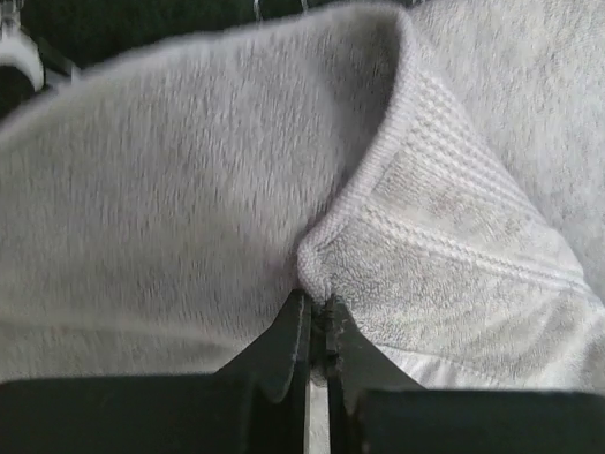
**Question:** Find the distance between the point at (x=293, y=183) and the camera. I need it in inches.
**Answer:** about 5.7in

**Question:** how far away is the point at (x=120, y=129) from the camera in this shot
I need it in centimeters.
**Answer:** about 13.2cm

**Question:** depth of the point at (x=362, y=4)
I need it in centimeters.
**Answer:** about 14.3cm

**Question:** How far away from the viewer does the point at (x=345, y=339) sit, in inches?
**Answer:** about 3.9in

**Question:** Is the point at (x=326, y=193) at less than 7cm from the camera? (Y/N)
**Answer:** N

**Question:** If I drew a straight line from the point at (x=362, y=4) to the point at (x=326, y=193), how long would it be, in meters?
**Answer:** about 0.061m

